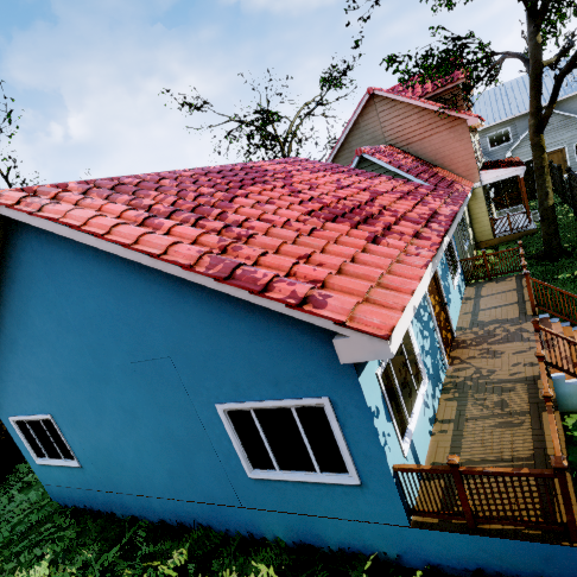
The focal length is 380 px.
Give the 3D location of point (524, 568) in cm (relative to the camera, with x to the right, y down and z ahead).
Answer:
(288, 342, 431)

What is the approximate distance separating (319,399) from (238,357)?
4.25 ft

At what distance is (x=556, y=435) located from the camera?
14.0 ft

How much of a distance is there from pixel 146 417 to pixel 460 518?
17.4ft

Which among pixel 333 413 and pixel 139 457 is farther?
pixel 139 457

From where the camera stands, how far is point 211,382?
5.79m

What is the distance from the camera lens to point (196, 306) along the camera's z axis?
537 centimetres

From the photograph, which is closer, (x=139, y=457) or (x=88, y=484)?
(x=139, y=457)

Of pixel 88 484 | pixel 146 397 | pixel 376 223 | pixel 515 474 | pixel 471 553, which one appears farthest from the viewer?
pixel 88 484

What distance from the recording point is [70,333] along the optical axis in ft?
23.3

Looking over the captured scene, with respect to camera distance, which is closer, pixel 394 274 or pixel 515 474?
pixel 515 474

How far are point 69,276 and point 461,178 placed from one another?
17970 mm

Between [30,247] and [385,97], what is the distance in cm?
1830

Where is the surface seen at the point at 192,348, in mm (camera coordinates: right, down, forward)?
(-1391, 897, 5710)

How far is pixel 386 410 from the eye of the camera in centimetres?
503

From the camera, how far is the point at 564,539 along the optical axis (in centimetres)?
400

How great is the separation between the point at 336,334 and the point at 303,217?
10.6 feet

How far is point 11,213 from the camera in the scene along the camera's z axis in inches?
239

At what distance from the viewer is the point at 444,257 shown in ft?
34.7

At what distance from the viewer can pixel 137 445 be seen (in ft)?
24.5

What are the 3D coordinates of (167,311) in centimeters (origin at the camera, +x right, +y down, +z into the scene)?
(-173, 35, 568)

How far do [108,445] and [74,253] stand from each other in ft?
13.7

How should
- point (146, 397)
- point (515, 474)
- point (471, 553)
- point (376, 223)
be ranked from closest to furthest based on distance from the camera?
point (515, 474) → point (471, 553) → point (146, 397) → point (376, 223)
